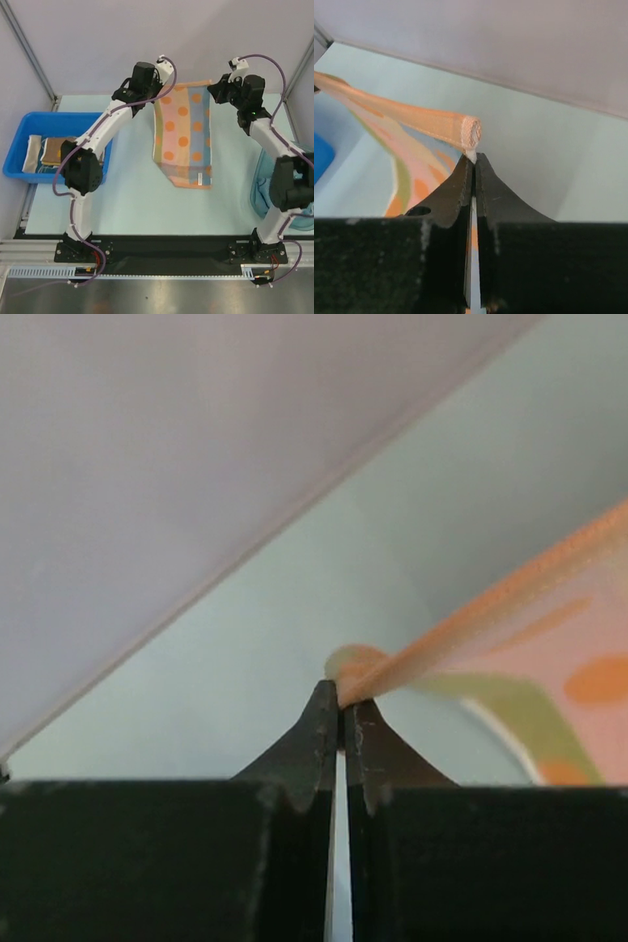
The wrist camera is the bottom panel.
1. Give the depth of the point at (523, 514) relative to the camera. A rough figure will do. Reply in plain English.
I'd estimate 0.36 meters.
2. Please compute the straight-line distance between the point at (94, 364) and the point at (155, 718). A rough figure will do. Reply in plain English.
About 0.31 meters.
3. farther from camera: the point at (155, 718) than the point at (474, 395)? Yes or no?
yes
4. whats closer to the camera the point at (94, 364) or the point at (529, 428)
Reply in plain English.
The point at (94, 364).
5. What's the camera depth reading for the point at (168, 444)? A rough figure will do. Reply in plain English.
Depth: 0.33 meters.
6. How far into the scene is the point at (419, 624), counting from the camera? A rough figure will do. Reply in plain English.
The depth is 0.38 meters.
